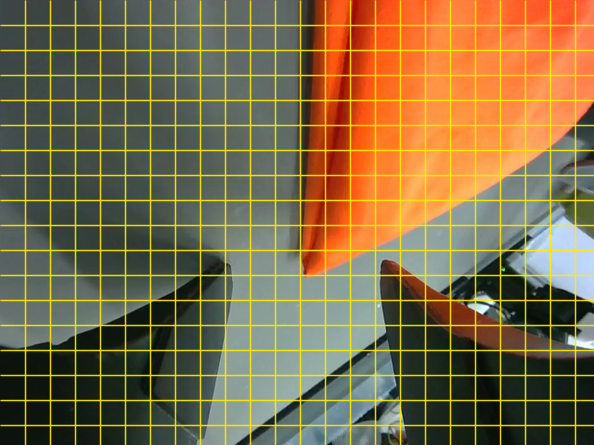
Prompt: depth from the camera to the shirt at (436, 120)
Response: Around 152 millimeters

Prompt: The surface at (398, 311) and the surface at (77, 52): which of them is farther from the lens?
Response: The surface at (398, 311)

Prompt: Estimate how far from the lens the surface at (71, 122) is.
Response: Around 80 millimeters

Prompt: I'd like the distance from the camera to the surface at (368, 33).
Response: Around 99 millimeters

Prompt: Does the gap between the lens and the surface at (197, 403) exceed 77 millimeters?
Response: Yep

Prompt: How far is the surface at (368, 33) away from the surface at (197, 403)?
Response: Around 116 millimeters

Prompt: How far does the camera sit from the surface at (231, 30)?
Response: Around 88 millimeters

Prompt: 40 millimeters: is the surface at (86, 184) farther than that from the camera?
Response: Yep

